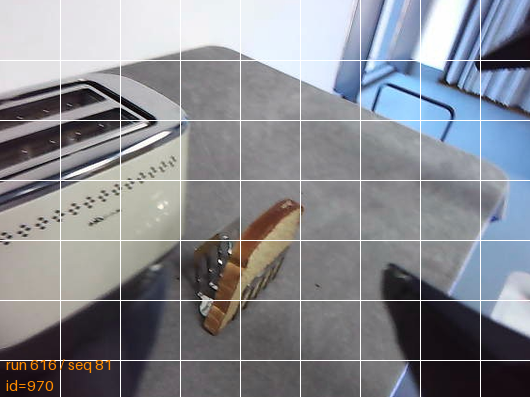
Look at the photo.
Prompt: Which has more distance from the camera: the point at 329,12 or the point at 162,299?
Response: the point at 329,12

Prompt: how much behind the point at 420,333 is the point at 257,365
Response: 31 centimetres

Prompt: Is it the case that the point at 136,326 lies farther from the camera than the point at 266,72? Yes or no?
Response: no

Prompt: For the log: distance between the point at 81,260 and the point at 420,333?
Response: 34 centimetres

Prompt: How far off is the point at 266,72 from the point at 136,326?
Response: 98 centimetres

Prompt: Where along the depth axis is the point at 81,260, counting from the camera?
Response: 39 centimetres

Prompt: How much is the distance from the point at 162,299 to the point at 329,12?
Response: 171 centimetres

